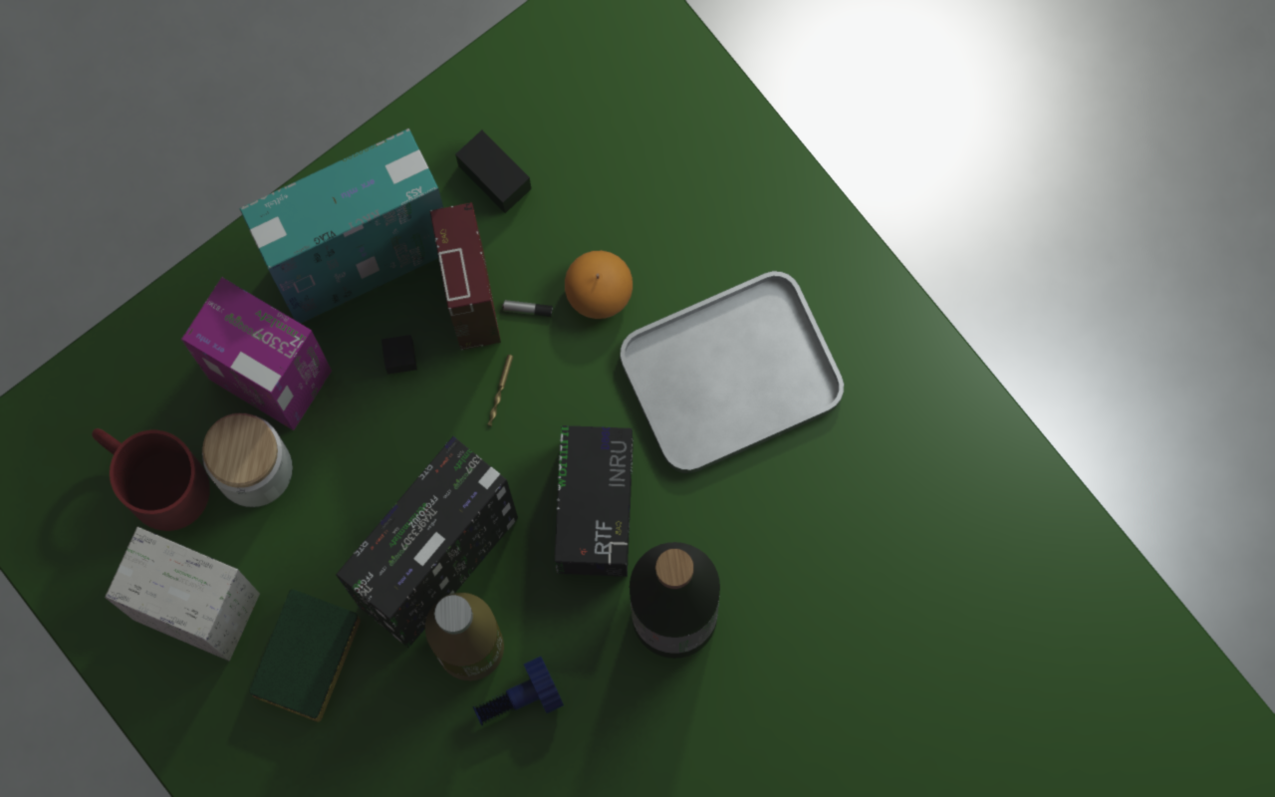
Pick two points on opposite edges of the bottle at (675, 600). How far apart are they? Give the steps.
Physical span: about 7.3 cm
Endpoints: (631, 600), (718, 600)
Span in pixels = 718 - 631 = 87 px
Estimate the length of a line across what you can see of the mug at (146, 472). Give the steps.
Physical span: about 7.5 cm
Endpoints: (118, 496), (183, 443)
Span in pixels = sqrt((183 - 118)^2 + (496 - 443)^2) = 84 px
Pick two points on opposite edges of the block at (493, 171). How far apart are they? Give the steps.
Physical span: about 7.0 cm
Endpoints: (466, 143), (520, 199)
Span in pixels = sqrt((520 - 466)^2 + (199 - 143)^2) = 78 px
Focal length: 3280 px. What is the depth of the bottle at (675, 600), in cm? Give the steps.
Depth = focal length * physical span / span in pixels = 3280 * 7.3 / 87 = 275.2 cm
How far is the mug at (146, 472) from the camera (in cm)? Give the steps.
Depth = focal length * physical span / span in pixels = 3280 * 7.5 / 84 = 292.9 cm
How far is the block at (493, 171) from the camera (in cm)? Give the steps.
Depth = focal length * physical span / span in pixels = 3280 * 7.0 / 78 = 294.4 cm
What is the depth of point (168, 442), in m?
2.902
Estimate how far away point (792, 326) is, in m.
2.969
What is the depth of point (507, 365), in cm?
296.2
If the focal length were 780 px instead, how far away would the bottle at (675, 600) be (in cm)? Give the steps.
Depth = focal length * physical span / span in pixels = 780 * 7.3 / 87 = 65.4 cm
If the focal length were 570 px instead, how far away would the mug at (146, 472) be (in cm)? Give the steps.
Depth = focal length * physical span / span in pixels = 570 * 7.5 / 84 = 50.9 cm
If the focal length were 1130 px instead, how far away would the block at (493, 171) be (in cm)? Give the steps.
Depth = focal length * physical span / span in pixels = 1130 * 7.0 / 78 = 101.4 cm
